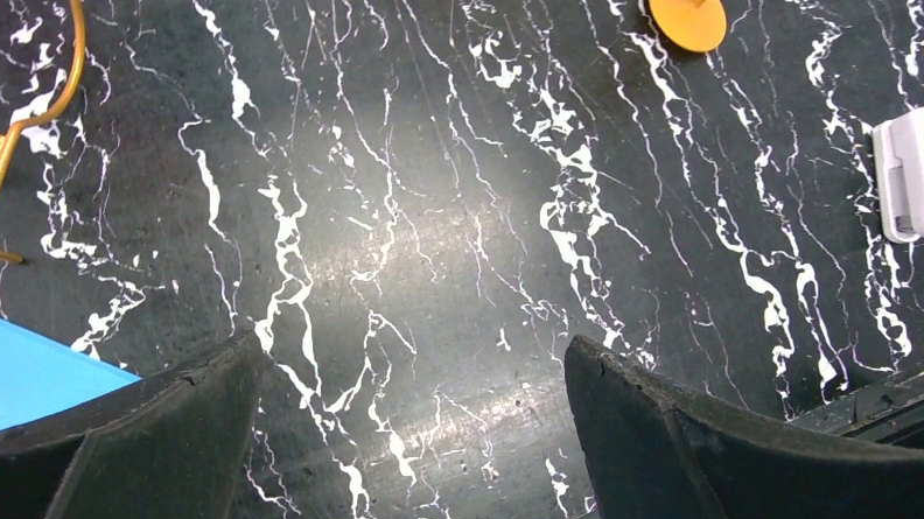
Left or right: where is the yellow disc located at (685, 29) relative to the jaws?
Right

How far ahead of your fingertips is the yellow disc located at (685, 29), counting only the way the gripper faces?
0.34m

